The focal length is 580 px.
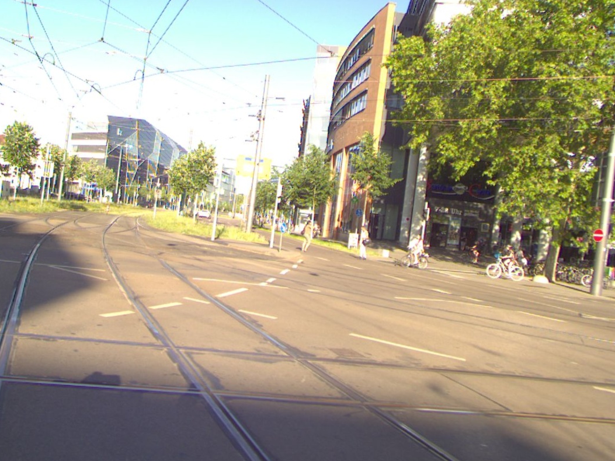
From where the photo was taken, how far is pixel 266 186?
70433 mm

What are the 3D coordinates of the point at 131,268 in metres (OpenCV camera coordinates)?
(-3.76, 0.80, 11.90)

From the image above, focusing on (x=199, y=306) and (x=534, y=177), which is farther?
(x=534, y=177)

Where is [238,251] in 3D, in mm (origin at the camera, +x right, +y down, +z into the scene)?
(-2776, 806, 22857)

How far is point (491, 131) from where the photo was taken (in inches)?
1362

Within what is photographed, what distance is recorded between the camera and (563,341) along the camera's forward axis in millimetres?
10853

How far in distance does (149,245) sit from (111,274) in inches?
350

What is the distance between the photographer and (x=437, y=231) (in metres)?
64.5

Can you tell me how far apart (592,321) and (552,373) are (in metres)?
8.65

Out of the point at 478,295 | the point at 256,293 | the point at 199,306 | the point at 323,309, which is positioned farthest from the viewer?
the point at 478,295

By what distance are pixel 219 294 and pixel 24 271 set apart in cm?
342

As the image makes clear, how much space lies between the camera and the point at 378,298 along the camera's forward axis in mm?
13212

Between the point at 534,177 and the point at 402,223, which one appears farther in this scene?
the point at 402,223

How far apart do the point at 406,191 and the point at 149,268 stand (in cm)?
4577

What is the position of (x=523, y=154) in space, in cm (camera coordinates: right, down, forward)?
(1086, -374, 3166)

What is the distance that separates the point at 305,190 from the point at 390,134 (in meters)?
13.2

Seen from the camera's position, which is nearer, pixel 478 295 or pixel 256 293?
pixel 256 293

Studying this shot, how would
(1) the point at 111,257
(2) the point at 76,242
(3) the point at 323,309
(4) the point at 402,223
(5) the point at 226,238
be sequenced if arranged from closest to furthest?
(3) the point at 323,309 < (1) the point at 111,257 < (2) the point at 76,242 < (5) the point at 226,238 < (4) the point at 402,223

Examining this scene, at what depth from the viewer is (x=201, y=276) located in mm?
12324

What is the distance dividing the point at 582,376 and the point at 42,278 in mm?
7843

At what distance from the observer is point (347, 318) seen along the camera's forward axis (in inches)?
374

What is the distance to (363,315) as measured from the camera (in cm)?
1020

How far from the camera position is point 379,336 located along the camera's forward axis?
822 cm
